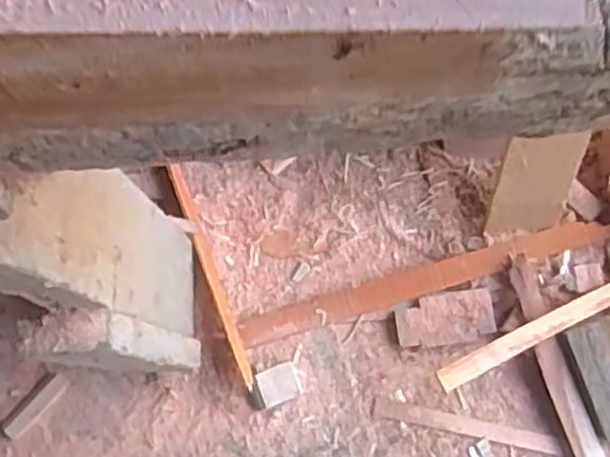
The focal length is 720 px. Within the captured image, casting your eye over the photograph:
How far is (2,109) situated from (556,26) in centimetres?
14.1

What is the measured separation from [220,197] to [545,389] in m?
0.43

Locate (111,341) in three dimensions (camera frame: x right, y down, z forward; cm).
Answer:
(-14.7, 8.6, 56.1)

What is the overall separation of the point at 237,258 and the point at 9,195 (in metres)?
0.56

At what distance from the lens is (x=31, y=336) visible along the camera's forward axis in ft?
1.84

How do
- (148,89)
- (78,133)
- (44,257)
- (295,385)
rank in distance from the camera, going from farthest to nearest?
(295,385) > (44,257) > (78,133) > (148,89)

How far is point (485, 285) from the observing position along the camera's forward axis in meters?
0.82

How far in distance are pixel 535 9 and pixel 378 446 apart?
712mm

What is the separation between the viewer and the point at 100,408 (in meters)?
0.82

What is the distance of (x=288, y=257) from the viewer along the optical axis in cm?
85.6

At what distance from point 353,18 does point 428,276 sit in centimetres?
69.3

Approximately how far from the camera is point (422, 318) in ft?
2.68

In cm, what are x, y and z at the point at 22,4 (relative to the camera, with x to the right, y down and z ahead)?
(-6.2, -5.0, 16.2)

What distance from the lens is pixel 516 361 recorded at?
0.82 m

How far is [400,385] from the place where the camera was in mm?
823

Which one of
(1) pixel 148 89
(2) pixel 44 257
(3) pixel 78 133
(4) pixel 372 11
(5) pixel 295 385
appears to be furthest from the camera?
(5) pixel 295 385

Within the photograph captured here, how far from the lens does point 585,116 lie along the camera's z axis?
252 mm

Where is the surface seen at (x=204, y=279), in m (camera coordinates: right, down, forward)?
(-0.116, 0.059, 0.842)

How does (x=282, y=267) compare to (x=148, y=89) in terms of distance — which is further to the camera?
(x=282, y=267)

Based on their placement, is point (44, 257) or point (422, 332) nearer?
point (44, 257)

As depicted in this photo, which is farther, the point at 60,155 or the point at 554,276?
the point at 554,276

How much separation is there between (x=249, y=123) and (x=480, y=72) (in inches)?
3.16

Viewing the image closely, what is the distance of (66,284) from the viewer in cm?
47.9
